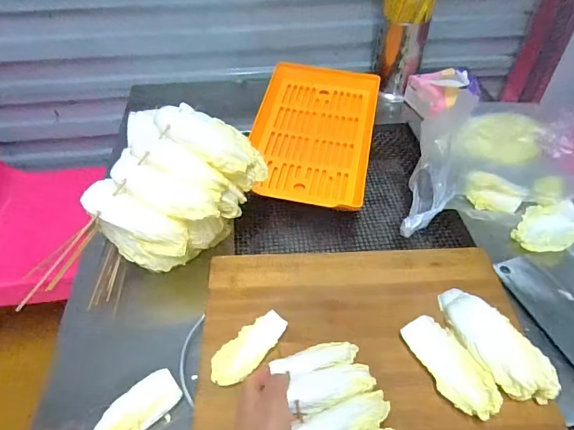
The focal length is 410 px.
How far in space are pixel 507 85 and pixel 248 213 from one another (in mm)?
759

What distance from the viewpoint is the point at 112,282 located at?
548mm

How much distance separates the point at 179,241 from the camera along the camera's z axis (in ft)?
1.661

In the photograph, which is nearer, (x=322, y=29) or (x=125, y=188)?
(x=125, y=188)

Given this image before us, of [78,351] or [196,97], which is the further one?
[196,97]

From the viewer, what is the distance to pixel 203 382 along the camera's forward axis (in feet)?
1.470

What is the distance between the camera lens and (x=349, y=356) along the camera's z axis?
0.455m

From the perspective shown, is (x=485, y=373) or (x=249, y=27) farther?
(x=249, y=27)

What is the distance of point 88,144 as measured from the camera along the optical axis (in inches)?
43.53

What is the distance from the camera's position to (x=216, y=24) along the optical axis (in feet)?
2.990

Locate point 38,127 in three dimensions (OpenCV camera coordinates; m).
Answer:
(-0.636, -0.225, 1.056)

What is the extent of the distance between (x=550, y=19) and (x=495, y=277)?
0.692 metres

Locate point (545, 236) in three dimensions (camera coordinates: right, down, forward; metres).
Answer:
(0.383, 0.032, 0.612)

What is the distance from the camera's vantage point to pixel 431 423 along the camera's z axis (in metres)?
0.424

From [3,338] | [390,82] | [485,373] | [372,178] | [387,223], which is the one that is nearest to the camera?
[485,373]

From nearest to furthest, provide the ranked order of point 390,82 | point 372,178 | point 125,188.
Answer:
point 125,188
point 372,178
point 390,82

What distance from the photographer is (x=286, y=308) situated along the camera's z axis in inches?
20.47

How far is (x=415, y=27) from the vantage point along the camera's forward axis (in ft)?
2.567

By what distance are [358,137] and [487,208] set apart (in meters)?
0.254

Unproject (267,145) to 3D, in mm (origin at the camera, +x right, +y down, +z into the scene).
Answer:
(-36, -128, 758)

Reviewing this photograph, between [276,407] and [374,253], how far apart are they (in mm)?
264

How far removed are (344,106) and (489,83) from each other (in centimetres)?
45.6

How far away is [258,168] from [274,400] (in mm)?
292
